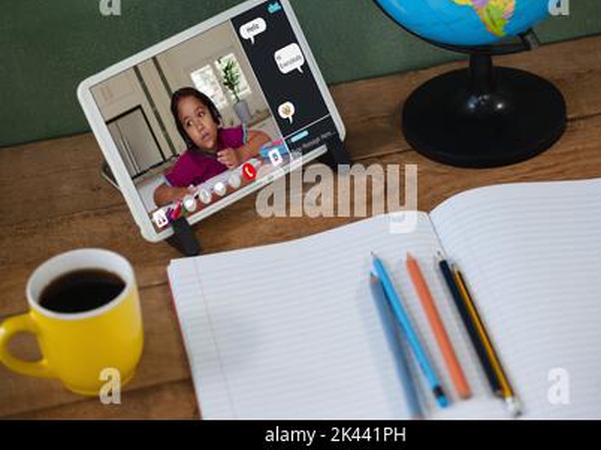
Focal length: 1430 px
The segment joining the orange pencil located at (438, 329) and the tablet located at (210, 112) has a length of 1.1 ft.
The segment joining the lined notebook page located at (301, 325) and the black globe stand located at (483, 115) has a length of 1.1 ft.
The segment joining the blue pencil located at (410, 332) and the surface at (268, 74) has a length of 1.0 ft.
